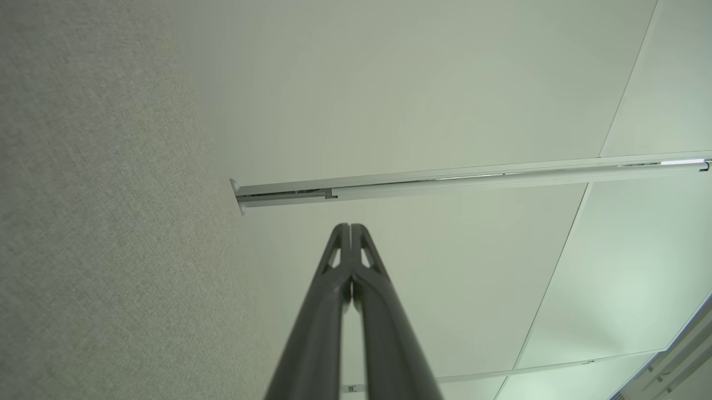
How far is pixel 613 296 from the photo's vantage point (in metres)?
1.021

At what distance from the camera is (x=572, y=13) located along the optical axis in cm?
58.2

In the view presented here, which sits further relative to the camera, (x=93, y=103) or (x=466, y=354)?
(x=466, y=354)

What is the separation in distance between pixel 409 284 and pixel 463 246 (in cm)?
23.3

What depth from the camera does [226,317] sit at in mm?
311

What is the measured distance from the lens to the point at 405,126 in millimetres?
692

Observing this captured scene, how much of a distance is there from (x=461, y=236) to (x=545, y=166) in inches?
12.38

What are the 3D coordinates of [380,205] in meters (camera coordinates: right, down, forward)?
(0.070, -0.017, 0.803)

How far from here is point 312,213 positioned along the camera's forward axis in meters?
0.801

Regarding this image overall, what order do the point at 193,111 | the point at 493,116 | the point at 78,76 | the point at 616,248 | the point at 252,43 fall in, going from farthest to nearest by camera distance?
the point at 616,248
the point at 493,116
the point at 252,43
the point at 193,111
the point at 78,76

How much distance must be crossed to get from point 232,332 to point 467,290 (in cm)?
90.2

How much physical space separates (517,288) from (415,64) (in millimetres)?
892

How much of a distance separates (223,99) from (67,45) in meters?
0.515

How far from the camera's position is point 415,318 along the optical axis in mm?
1035

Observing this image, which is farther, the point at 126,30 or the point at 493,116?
the point at 493,116

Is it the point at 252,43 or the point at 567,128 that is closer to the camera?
the point at 252,43

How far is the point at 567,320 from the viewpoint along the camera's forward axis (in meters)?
1.097

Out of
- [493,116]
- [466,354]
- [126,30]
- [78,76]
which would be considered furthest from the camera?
[466,354]

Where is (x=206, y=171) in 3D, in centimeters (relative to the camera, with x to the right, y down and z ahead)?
(-17.5, -4.6, 31.2)

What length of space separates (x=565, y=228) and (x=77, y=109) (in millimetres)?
1160

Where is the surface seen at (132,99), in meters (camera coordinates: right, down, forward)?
(-0.175, -0.088, 0.204)

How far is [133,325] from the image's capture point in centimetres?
18.0

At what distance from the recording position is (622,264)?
940 mm
